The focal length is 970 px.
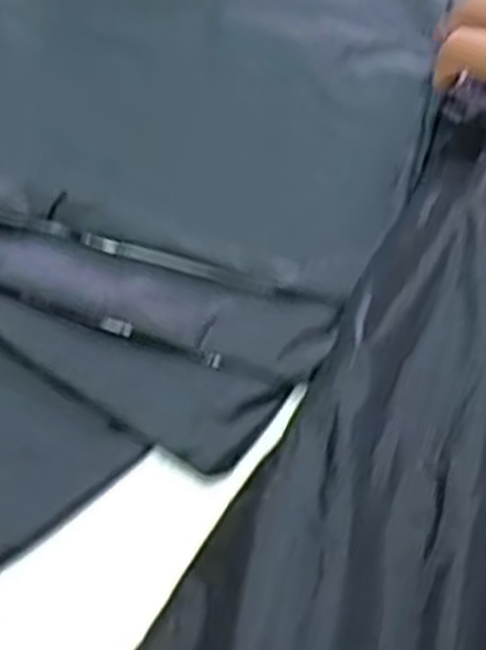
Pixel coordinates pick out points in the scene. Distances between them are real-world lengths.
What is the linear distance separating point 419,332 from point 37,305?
19.6 cm

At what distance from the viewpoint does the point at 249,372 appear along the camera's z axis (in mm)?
476

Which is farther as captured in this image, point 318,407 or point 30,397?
point 30,397

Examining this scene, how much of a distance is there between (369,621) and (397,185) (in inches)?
9.44

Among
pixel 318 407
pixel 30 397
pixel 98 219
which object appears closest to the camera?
pixel 318 407

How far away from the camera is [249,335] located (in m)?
0.486

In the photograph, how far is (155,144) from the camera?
53.2 cm

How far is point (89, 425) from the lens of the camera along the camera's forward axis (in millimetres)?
465

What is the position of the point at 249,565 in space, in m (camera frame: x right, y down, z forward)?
(0.003, 0.096, 0.380)

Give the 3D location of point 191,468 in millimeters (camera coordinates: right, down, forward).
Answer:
(-24, 68, 452)

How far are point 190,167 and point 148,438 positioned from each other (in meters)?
0.153

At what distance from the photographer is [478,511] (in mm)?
382

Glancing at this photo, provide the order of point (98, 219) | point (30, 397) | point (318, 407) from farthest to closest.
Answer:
point (98, 219)
point (30, 397)
point (318, 407)

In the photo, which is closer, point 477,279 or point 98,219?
point 477,279

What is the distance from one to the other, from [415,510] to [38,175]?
26.9cm

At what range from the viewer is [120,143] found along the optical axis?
537 mm

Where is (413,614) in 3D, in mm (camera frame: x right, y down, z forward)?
(68, 115, 373)

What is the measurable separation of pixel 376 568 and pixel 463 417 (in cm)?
7.4

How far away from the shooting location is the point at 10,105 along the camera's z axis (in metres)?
0.542

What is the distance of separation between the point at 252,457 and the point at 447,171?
0.189 m

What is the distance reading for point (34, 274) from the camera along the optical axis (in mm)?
501

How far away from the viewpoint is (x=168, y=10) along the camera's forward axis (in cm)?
57.7

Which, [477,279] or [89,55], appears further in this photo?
[89,55]
